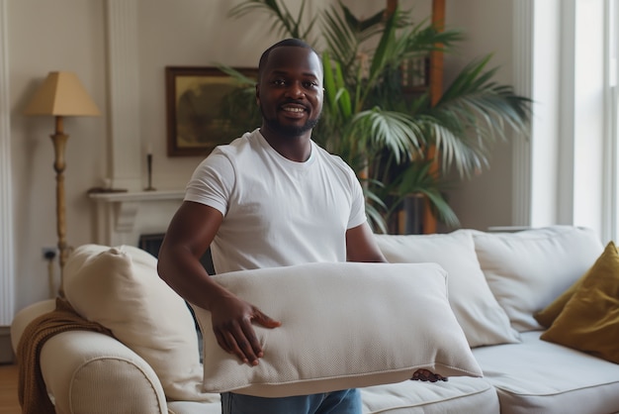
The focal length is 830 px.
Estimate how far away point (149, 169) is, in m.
5.074
